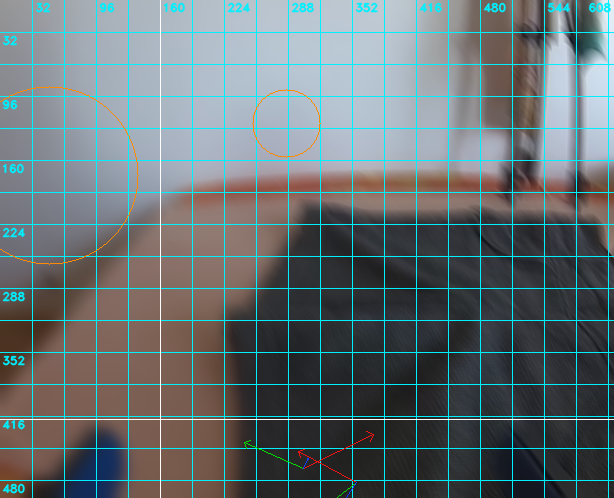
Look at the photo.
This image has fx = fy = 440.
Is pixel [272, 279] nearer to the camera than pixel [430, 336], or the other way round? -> pixel [430, 336]
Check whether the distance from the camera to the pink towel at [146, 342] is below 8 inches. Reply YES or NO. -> NO
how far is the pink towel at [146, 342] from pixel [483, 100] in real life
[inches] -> 22.8
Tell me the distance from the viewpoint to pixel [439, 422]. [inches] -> 9.5
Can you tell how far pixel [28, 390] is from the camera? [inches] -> 13.9
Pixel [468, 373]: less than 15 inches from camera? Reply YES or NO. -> YES
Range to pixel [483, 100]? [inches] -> 24.6
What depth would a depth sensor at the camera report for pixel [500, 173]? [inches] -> 26.6
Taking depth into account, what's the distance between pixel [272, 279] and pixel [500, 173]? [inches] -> 17.5
